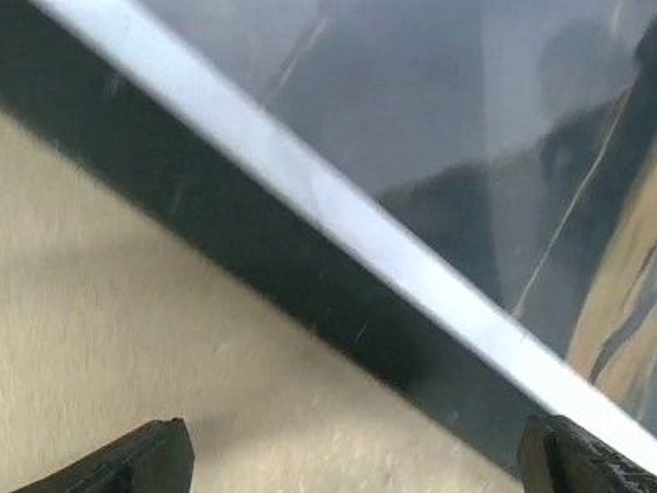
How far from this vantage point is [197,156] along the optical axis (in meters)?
0.168

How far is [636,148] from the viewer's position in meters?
0.205

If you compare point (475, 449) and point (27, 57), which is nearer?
point (27, 57)

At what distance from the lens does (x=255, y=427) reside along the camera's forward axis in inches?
6.98

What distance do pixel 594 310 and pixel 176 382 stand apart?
0.395 feet

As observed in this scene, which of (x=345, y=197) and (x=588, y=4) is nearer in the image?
(x=345, y=197)

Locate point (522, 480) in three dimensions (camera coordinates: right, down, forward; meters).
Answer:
(0.053, 0.065, 0.187)

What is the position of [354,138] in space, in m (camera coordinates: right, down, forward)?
(0.007, -0.026, 0.180)

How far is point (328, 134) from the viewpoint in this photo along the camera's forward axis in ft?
0.583

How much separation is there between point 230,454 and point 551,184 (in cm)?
11.3

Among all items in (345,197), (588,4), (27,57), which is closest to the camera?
(27,57)

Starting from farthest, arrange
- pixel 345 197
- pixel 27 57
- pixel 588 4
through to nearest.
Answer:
1. pixel 588 4
2. pixel 345 197
3. pixel 27 57

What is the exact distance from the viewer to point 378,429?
0.614 feet

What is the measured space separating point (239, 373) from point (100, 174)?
56mm

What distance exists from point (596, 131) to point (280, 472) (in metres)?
0.129

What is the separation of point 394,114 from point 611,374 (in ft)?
0.333

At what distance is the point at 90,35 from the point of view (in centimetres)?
16.1

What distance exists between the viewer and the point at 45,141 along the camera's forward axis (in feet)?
0.529

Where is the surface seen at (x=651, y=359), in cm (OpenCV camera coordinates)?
(10.1, 3.5, 21.2)

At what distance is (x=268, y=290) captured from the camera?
0.570ft

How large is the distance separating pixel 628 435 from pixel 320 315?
4.15 inches

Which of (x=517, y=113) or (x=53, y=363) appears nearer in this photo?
(x=53, y=363)

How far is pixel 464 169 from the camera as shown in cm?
18.8
